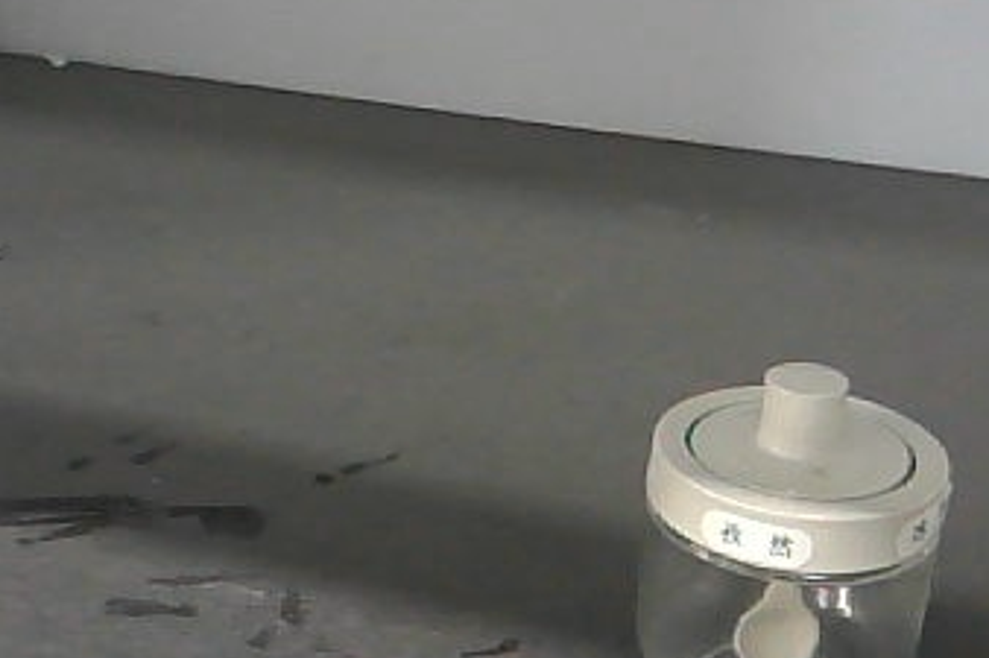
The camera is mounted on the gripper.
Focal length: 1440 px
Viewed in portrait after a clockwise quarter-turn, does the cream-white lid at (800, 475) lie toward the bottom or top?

bottom

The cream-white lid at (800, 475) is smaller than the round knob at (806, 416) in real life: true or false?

false

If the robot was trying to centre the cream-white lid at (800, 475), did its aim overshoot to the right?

no

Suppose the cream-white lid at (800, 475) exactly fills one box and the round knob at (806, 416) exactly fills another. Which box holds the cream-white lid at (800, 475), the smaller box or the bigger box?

the bigger box

